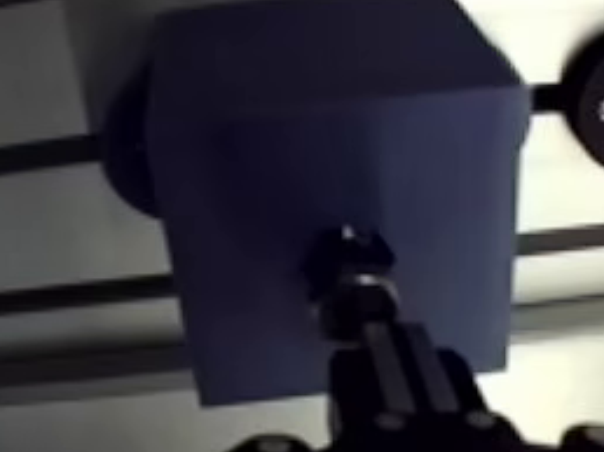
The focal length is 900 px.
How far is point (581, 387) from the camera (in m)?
0.294
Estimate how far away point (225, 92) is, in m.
0.180
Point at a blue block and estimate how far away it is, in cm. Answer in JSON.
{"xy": [340, 101], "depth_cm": 17.1}
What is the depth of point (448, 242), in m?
0.187
